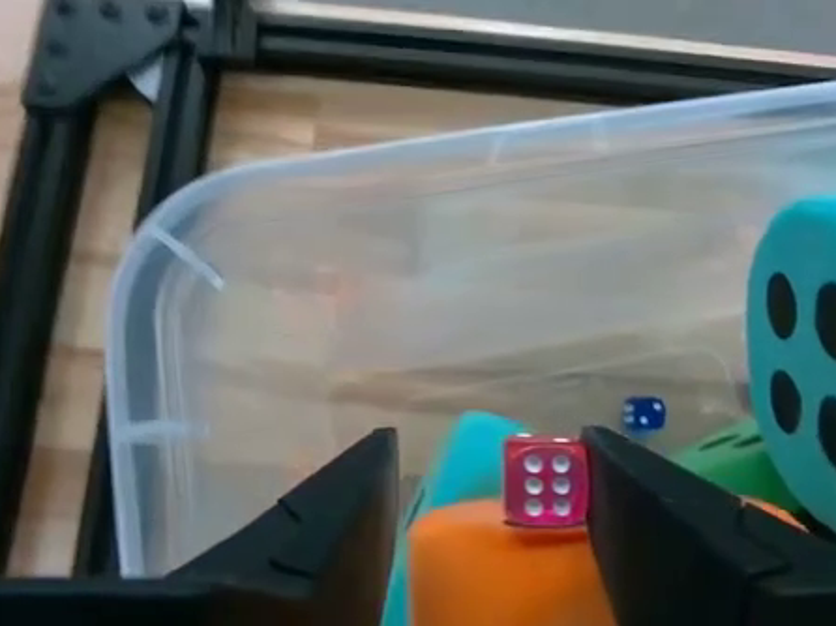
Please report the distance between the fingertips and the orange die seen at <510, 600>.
0.026 m.

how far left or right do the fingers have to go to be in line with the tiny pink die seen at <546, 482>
Right: 0.008 m.

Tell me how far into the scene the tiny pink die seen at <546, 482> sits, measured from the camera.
0.102 m.

